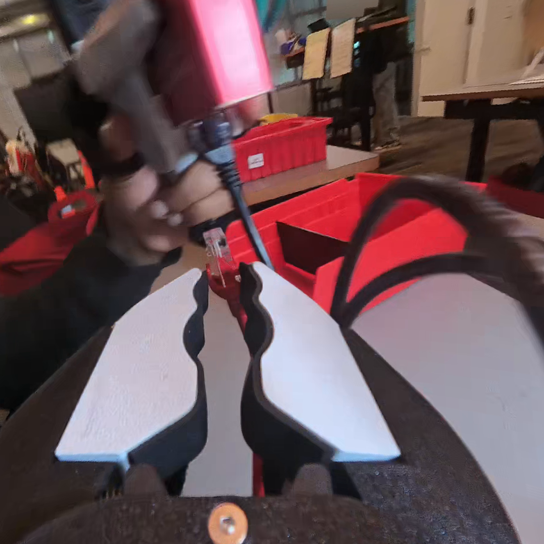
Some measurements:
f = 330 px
Given the white table at pixel (452, 369) and the spot at pixel (112, 237), return the one closer to the camera.
[A] the white table at pixel (452, 369) [B] the spot at pixel (112, 237)
[B] the spot at pixel (112, 237)
Guess how far the spot at pixel (448, 67) is from the lens.
[A] 303.2cm [B] 506.0cm
[B] 506.0cm
Need depth of the spot at pixel (172, 99) from the camera.
[A] 8.0cm [B] 13.0cm
[B] 13.0cm
Range to the spot at pixel (208, 316)?
[A] 104.1cm [B] 47.8cm
[B] 47.8cm
Say the depth of the spot at pixel (542, 362).
[A] 16.4cm [B] 34.4cm
[B] 34.4cm
